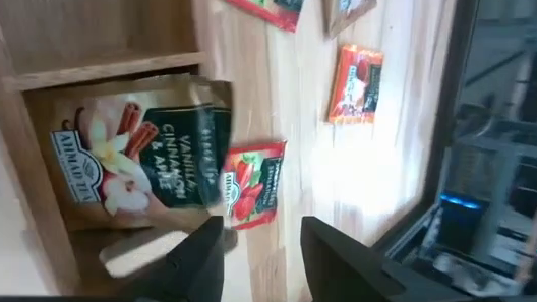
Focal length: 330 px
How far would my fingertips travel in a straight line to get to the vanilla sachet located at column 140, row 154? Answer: About 5.4 cm straight-line.
